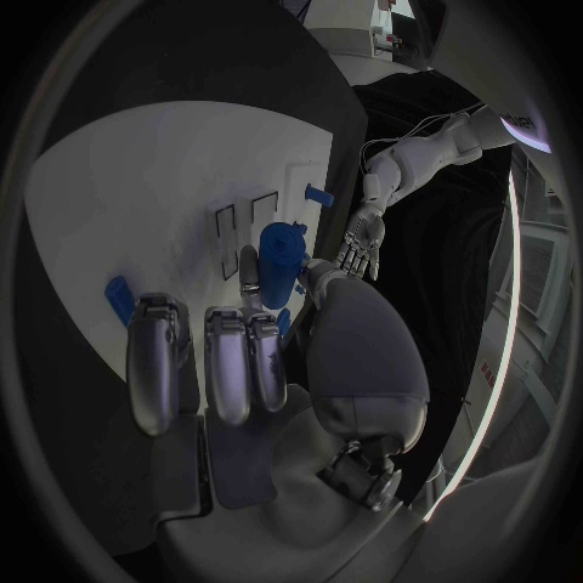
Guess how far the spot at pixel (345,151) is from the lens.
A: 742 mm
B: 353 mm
B
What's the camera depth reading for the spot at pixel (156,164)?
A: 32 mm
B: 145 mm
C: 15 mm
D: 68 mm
D
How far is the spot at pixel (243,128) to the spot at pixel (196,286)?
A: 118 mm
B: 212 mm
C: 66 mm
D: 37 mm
A
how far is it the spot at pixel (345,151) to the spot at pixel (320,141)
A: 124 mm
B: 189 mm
B
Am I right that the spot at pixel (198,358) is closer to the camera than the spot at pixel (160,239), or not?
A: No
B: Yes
A
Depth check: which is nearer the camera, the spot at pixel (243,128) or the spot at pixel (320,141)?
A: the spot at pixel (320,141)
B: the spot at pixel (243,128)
B
